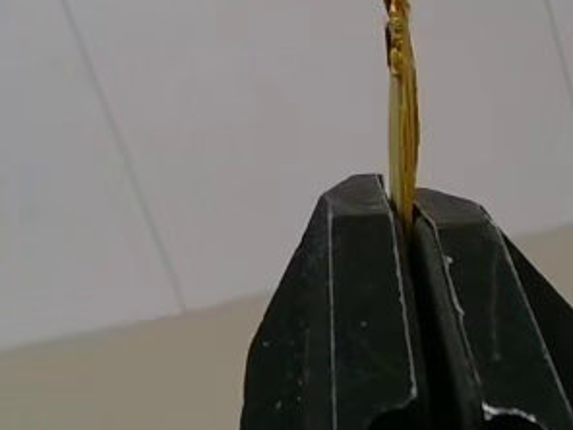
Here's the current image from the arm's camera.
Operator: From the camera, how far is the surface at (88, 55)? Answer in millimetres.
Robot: That's 721 mm.
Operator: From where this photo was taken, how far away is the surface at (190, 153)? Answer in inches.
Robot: Estimated at 29 in.
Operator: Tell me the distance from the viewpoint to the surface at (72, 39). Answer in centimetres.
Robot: 72 cm or so.
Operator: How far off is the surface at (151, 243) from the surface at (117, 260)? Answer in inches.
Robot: Somewhere around 2 in.
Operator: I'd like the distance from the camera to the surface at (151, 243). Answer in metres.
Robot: It's roughly 0.78 m from the lens.
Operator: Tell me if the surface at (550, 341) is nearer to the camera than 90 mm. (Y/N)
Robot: Y
